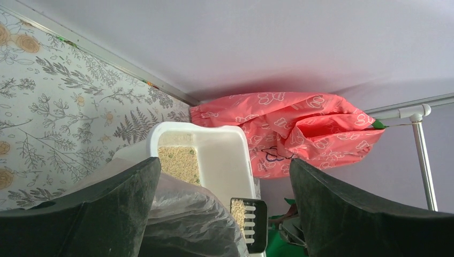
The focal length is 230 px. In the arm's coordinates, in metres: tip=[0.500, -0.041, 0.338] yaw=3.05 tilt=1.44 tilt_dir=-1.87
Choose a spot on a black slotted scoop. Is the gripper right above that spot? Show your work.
Black slotted scoop: pixel (256, 209)
Going straight down, the gripper lands at: (17, 200)
Error right in the picture: about 0.329 m
Error up in the picture: about 0.014 m, after correcting for the viewing angle (in raw pixels, the point is below the landing spot)
Picture right, in the arm's axes = (cos(yaw), sin(yaw)) = (cos(3.05), sin(3.05)) = (-0.996, 0.091)
Picture up, in the arm's axes = (-sin(yaw), cos(yaw)) = (-0.091, -0.996)
Move = error right * picture right + error up * picture up = 0.329 * (-0.996, 0.091) + 0.014 * (-0.091, -0.996) = (-0.329, 0.016) m
New position = tip + move = (0.500, -0.041) + (-0.329, 0.016) = (0.171, -0.025) m
Distance to move = sqrt((-0.329)^2 + 0.016^2) = 0.329 m
Lined up (within 0.02 m)? 0.329 >= 0.02, so no
